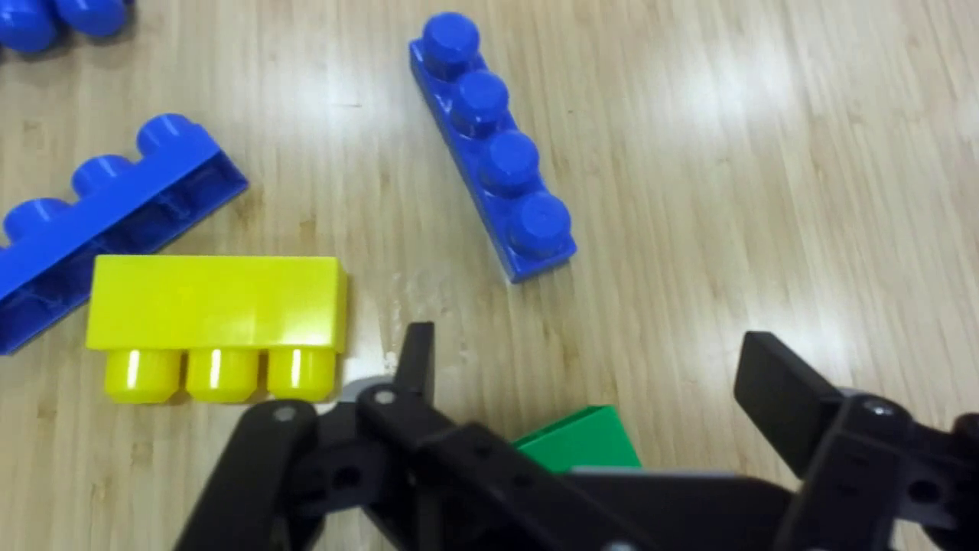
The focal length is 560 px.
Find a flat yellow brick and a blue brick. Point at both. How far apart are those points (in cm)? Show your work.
Flat yellow brick: at (218, 302), depth ~ 22.6 cm
Blue brick: at (493, 148), depth ~ 24.1 cm
Offset in the image plane ~ 12.8 cm
Depth offset = 24.1 - 22.6 = 1.5 cm
Straight-line distance = sqrt(offset in the image plane**2 + depth offset**2) = sqrt(12.8**2 + 1.5**2) = 12.9 cm
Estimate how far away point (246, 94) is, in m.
0.28
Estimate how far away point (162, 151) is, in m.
0.23
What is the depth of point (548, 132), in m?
0.29
